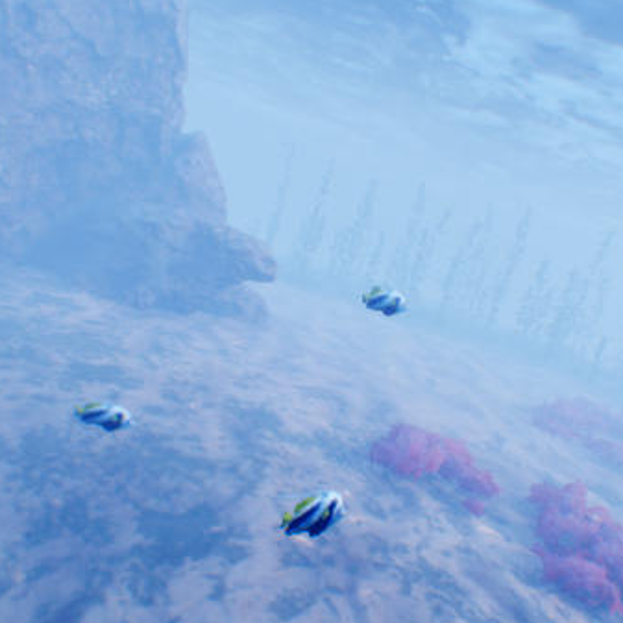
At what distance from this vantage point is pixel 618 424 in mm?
20000

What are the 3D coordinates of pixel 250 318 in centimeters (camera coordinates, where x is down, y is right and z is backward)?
(28, -210, -2153)

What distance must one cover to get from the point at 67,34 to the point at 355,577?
17909 millimetres

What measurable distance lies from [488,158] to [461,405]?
113 feet

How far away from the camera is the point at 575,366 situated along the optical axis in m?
35.7

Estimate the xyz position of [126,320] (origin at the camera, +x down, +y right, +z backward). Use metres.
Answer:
(0.27, -4.99, -16.65)

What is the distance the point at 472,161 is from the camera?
169 feet

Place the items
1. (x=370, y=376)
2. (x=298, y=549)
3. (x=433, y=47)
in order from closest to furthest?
(x=298, y=549) → (x=370, y=376) → (x=433, y=47)

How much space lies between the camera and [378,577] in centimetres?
776

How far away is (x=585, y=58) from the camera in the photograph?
70.5 feet

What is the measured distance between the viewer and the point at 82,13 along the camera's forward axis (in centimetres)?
1876

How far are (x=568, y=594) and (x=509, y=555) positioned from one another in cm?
102

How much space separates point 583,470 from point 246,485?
32.9ft

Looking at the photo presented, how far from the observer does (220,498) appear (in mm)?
8833

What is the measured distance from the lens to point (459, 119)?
3734 cm

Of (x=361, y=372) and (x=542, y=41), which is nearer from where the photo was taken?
(x=361, y=372)

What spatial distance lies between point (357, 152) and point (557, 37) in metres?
50.8

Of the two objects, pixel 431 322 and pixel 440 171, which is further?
pixel 440 171

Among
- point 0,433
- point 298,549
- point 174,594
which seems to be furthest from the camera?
point 0,433

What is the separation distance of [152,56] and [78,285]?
26.6ft

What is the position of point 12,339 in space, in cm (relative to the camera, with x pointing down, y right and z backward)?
(59, -619, -1284)

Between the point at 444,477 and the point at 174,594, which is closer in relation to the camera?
the point at 174,594

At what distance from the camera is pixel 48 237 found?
19.8 m
